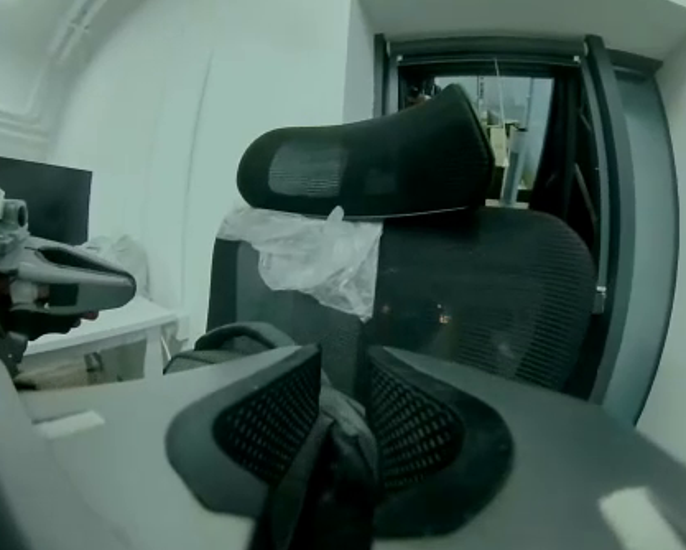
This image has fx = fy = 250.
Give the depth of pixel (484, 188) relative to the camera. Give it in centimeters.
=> roughly 18.4 cm
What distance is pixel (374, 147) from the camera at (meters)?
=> roughly 0.269 m
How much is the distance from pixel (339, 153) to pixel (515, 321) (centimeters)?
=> roughly 27.8 cm
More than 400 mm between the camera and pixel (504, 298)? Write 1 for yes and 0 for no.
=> 0
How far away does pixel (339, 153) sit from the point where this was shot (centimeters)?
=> roughly 30.5 cm
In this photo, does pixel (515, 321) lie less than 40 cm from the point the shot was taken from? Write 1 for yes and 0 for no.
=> 1
